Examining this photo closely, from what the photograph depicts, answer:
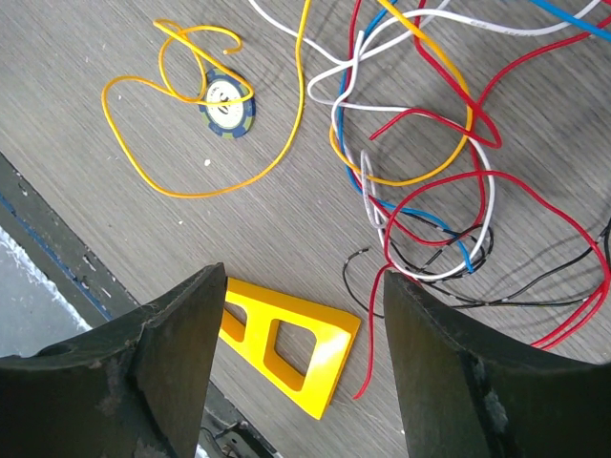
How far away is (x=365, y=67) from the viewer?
0.191 meters

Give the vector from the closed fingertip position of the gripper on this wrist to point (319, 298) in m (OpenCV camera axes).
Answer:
(0.010, 0.028, 0.120)

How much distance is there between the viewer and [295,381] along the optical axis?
0.305 metres

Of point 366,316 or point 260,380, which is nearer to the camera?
point 366,316

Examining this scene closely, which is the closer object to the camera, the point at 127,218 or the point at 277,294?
the point at 277,294

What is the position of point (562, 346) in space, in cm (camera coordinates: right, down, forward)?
(12.7, 5.8, 20.0)

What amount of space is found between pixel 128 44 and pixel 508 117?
22.5 centimetres

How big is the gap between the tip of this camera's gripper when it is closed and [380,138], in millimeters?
90

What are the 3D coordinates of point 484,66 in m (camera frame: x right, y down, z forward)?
(0.073, -0.067, 0.167)

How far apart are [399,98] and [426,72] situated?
0.053ft

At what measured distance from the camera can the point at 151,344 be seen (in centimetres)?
8.2

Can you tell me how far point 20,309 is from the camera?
54.7 cm

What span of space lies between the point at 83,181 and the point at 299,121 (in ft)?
0.742

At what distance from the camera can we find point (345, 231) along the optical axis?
236mm

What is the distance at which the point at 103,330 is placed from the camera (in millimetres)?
90

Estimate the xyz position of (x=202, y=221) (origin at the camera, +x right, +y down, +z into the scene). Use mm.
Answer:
(-73, -5, 295)

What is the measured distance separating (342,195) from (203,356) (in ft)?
0.427

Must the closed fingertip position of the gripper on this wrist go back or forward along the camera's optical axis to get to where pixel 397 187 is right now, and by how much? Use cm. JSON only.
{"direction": "forward", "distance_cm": 6.0}

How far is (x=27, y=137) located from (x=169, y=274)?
7.05 inches

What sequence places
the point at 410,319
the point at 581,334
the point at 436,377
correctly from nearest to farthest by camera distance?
the point at 436,377 < the point at 410,319 < the point at 581,334

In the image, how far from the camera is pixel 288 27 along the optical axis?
7.94 inches

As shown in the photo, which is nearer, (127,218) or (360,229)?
(360,229)

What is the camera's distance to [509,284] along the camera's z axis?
7.91 inches

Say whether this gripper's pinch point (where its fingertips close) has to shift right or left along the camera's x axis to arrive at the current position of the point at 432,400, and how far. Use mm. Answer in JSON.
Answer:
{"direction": "right", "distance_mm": 29}

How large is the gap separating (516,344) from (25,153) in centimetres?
42.9

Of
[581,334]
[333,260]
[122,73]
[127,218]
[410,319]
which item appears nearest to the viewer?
[410,319]

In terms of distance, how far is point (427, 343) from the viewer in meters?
0.094
